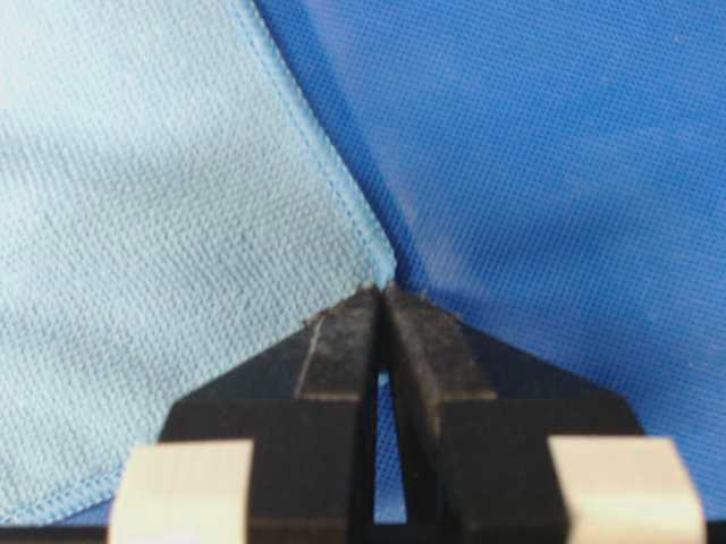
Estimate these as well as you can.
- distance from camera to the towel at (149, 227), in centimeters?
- 16.7 centimeters, roughly.
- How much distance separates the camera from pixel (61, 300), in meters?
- 0.150 meters or so.
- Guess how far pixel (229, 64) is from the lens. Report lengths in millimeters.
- 155 millimeters or so.
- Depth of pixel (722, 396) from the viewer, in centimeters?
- Its depth is about 15.6 centimeters.
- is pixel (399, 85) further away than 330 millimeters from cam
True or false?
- false
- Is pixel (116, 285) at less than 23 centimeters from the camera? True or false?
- true
